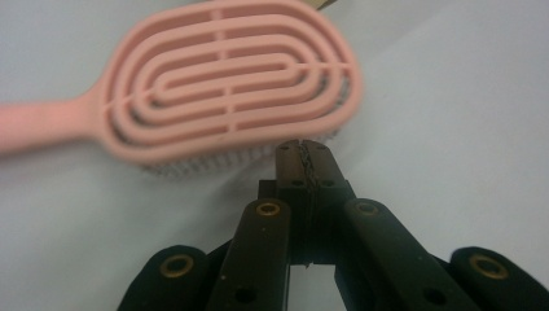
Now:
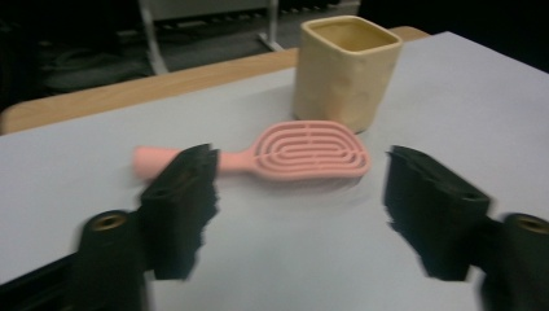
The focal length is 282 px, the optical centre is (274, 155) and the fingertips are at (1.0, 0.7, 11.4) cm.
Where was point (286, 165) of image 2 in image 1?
[162, 124]
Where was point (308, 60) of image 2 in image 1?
out of view
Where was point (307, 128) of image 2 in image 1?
[216, 22]
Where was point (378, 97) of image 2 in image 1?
out of view
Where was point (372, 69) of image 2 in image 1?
out of view
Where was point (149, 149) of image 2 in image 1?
out of view
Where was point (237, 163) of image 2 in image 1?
[69, 125]
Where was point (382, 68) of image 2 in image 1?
out of view
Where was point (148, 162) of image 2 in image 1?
out of view
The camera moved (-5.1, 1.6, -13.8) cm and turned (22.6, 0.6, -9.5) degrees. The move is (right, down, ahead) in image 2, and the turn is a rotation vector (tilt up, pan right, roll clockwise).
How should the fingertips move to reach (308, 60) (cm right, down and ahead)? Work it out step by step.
Same point in image 1: out of view, so can't triangulate
Depth by eye: about 28.6 cm
Right of the camera = (x - centre x) * depth / focal length = (308 - 274) * 28.6 / 282 = 3.4 cm
Down from the camera = (y - centre y) * depth / focal length = (60 - 155) * 28.6 / 282 = -9.6 cm
From the fingertips = (right, down, depth) - fingertips = (3.4, -9.6, 28.6) - (1.0, 0.7, 11.4) = (2.4, -10.3, 17.2) cm
Between the fingers? no
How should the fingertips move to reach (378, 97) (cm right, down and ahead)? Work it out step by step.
Same point in image 1: out of view, so can't triangulate
Depth by eye: about 30.4 cm
Right of the camera = (x - centre x) * depth / focal length = (378 - 274) * 30.4 / 282 = 11.2 cm
Down from the camera = (y - centre y) * depth / focal length = (97 - 155) * 30.4 / 282 = -6.3 cm
From the fingertips = (right, down, depth) - fingertips = (11.2, -6.3, 30.4) - (1.0, 0.7, 11.4) = (10.2, -7.0, 19.0) cm
Between the fingers? no
